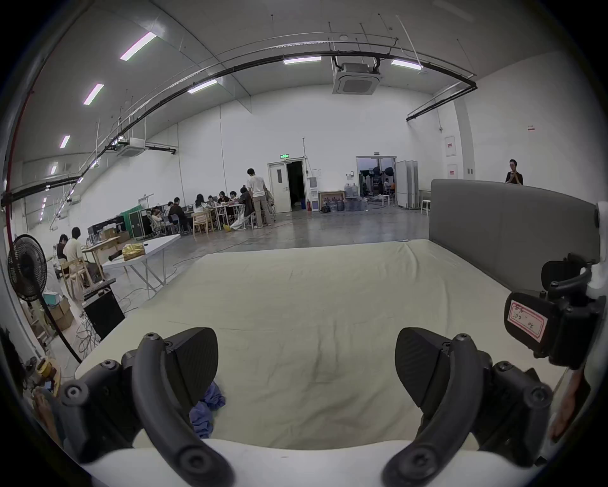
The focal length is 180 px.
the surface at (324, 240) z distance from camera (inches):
129
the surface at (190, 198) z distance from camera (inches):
269
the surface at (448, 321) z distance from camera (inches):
19
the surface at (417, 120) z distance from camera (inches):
205
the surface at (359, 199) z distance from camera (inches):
235
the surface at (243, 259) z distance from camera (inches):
51
